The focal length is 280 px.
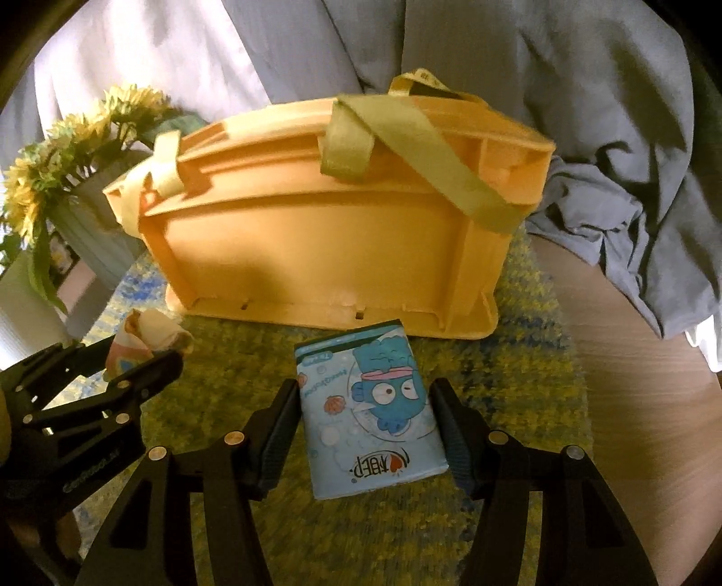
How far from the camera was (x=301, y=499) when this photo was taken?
0.13 meters

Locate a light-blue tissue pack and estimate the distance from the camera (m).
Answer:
(375, 415), 0.098 m

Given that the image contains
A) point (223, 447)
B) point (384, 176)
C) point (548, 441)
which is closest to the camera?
point (223, 447)

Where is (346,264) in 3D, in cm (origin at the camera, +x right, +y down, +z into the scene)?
(-1.1, -2.8, 17.0)

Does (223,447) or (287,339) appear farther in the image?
(287,339)

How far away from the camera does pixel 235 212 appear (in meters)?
0.15

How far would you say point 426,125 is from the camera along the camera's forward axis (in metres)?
0.08

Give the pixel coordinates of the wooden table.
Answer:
(632,361)

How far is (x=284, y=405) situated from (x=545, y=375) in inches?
6.92

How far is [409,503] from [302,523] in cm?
6.1

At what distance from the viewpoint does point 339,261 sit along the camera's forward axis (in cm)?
16.8

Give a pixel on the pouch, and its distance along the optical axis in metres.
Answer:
(154, 331), 0.134 metres

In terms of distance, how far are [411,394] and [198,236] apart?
17.0cm

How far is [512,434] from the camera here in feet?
0.47

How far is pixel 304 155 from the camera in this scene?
0.362 ft

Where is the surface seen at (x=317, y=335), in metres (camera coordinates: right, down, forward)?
(-0.035, 0.018, 0.201)

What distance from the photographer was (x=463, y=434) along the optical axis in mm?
75

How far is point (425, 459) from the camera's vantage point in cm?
8.6

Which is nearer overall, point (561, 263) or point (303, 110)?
point (303, 110)

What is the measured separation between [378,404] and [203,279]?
182 millimetres
